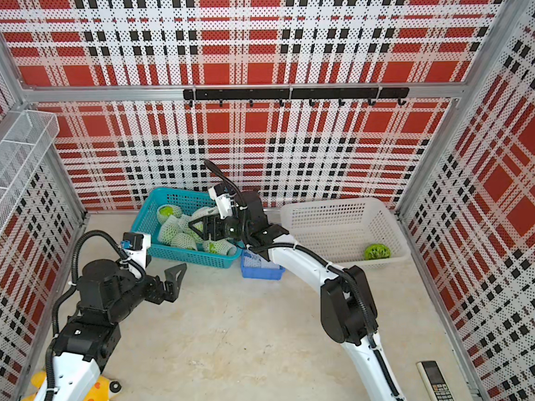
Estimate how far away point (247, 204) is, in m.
0.783
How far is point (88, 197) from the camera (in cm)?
122.9
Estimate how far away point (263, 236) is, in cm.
77.9
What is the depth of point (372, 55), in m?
0.860
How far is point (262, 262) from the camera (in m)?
1.044
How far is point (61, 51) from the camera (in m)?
0.846
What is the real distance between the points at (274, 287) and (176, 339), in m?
0.328
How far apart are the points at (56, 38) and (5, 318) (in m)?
0.707
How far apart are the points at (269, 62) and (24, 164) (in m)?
0.640
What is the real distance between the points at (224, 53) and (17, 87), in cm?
54.2
